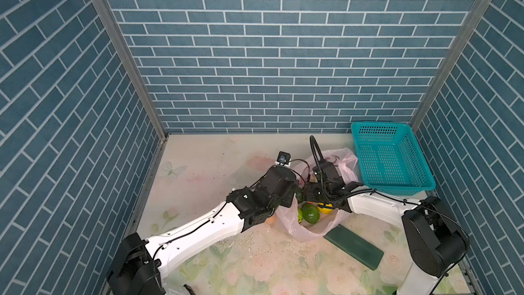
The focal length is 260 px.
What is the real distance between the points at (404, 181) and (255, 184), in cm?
74.2
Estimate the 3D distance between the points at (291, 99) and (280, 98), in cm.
5.1
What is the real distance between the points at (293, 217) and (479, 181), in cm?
63.0
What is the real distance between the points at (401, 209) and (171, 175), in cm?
89.4
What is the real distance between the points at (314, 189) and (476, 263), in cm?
59.5
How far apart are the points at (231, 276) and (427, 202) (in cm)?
61.8
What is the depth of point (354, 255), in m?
0.860
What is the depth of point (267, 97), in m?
1.116
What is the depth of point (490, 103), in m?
0.806
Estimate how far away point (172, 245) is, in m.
0.448
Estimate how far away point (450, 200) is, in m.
1.001
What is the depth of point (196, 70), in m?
1.020
